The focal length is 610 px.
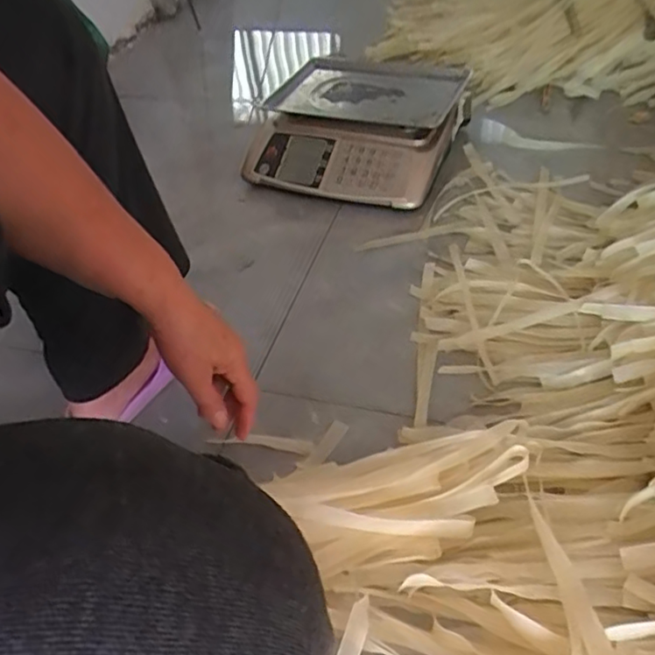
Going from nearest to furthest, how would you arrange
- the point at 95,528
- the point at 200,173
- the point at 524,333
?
the point at 95,528, the point at 524,333, the point at 200,173

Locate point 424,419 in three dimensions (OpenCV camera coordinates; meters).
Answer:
(0.113, 0.107, 0.713)

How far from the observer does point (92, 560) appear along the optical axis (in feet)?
0.554

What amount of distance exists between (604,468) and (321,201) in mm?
639

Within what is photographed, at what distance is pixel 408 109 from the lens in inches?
42.42

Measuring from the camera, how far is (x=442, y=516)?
55.7 centimetres

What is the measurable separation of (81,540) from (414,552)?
1.423 ft

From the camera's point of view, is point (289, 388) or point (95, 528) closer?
point (95, 528)

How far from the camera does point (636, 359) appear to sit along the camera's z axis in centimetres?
68.1

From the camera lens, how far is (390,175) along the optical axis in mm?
1011

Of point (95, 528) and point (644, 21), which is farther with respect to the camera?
point (644, 21)

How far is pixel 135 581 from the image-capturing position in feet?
0.553

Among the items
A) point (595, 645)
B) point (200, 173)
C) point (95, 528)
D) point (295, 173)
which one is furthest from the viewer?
point (200, 173)

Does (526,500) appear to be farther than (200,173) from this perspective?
No

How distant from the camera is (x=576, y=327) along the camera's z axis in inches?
30.10

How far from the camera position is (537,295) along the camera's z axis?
31.98 inches

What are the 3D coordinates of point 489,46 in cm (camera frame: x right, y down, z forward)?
(33.8, -58.7, 128.1)

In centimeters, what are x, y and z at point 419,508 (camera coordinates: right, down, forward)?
(8.4, 16.4, 55.7)

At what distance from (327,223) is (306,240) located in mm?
47

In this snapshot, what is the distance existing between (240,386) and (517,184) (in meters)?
0.712

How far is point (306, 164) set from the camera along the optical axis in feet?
3.583

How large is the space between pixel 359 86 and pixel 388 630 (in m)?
0.961

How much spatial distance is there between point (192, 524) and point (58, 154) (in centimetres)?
30.5
